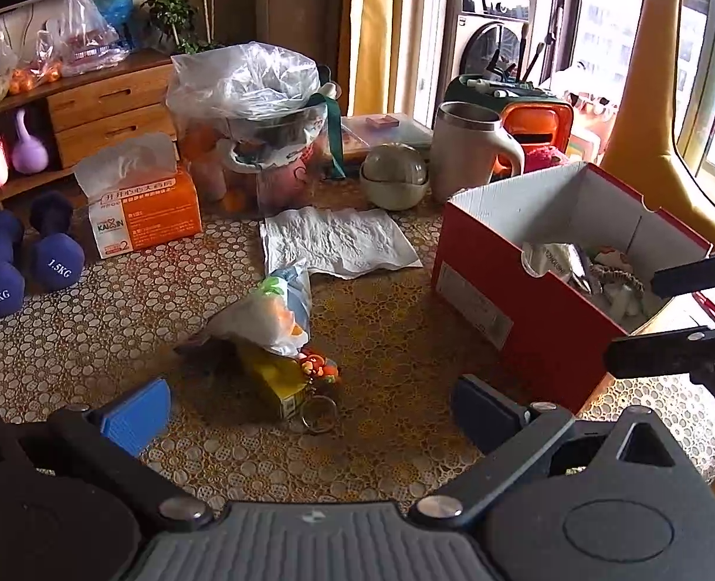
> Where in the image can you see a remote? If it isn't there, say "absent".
absent
> Point to an orange tissue box. If it isn't there, say "absent".
<146, 212>
> Give a pixel on a mug, and its distance along the optical axis in centimeters. If it isn't there, say "absent".
<469, 148>, 52.6 centimetres
> Point to the plastic-lined tub, then give the depth in centimeters. If it isn't there, say "absent".
<270, 130>, 48.5 centimetres
> For this image, determine the depth of pixel <217, 485>.
28.1 centimetres
> what depth is pixel <114, 1> at
126.4 centimetres
